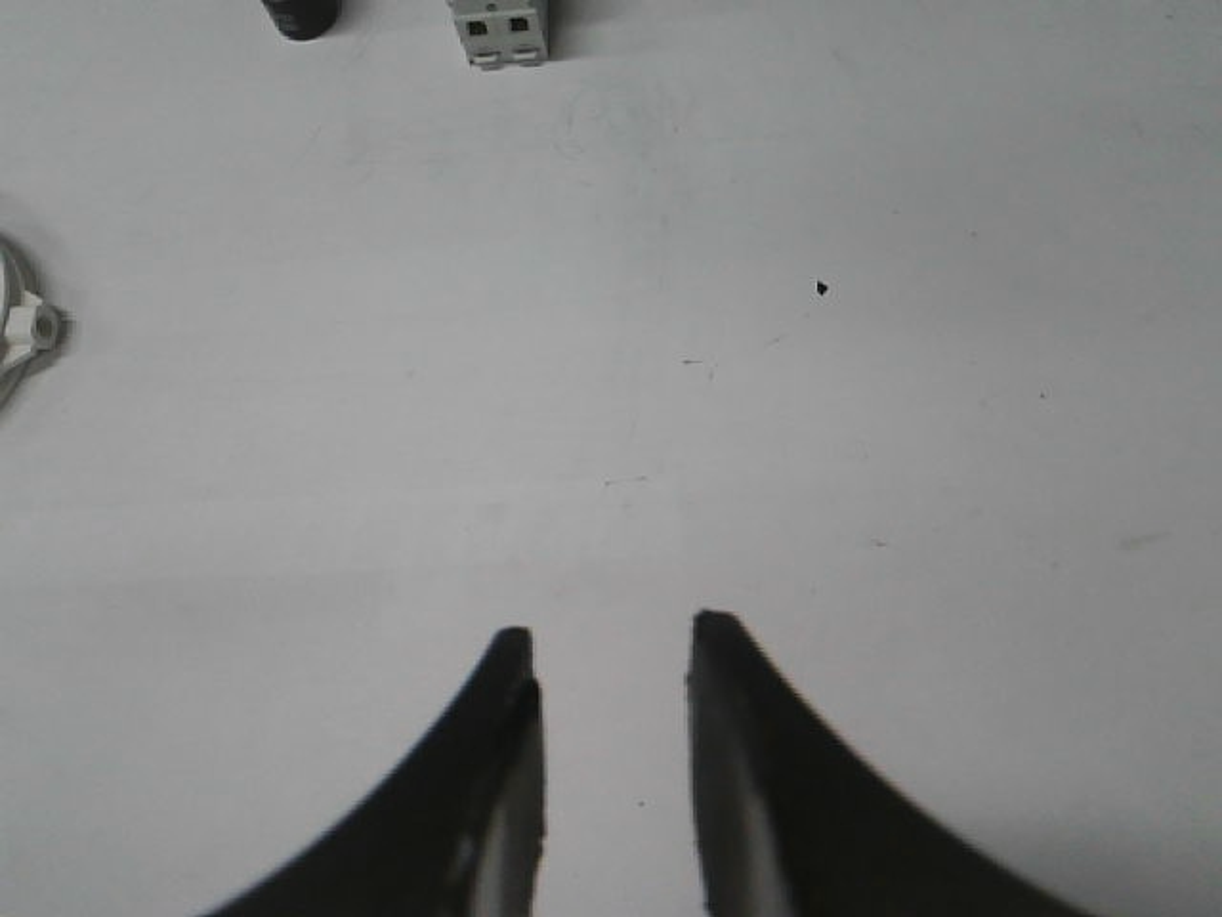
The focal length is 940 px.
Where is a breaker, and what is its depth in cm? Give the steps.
Pixel: (503, 33)
Endpoints: (459, 35), (547, 35)
Size in the image = 547 - 459 = 88 px
Real size ~ 3.7 cm
Depth = focal length * real size / size in the image = 940 * 3.7 / 88 = 39.5 cm
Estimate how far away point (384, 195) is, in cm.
39.4
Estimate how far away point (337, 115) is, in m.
0.41
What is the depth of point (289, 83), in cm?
42.1
